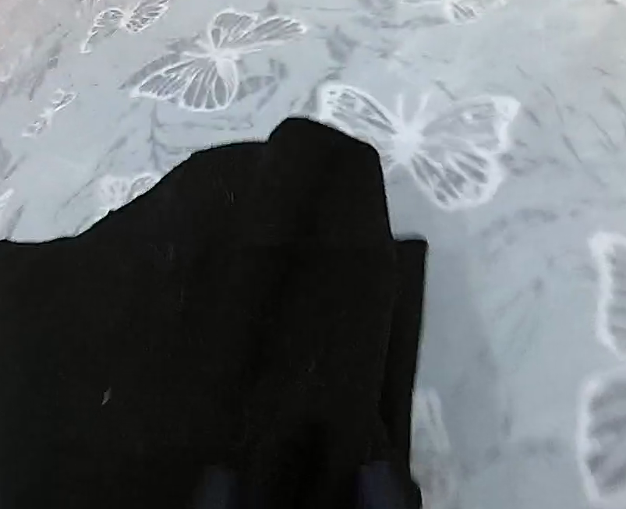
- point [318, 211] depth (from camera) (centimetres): 19.7
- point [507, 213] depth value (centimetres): 20.9
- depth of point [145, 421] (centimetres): 17.9
